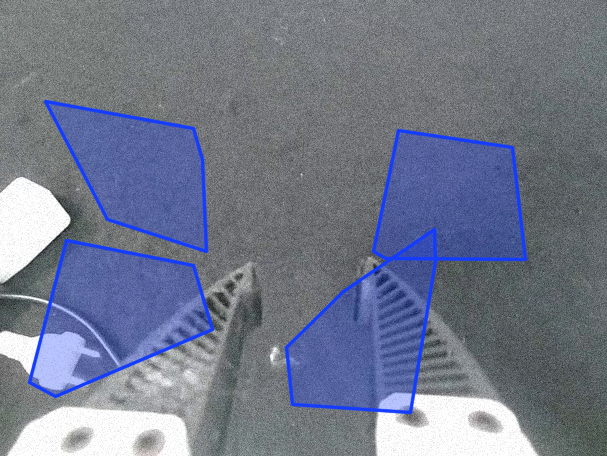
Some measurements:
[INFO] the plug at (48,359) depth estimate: 19.0 cm
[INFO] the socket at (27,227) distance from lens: 22.3 cm
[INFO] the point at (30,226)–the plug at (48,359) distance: 7.2 cm
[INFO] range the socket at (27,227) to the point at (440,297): 20.6 cm
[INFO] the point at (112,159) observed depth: 24.1 cm
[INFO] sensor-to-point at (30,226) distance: 22.3 cm
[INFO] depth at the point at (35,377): 19.8 cm
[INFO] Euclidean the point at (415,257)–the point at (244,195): 8.9 cm
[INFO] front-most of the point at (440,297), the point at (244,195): the point at (440,297)
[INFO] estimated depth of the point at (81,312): 20.7 cm
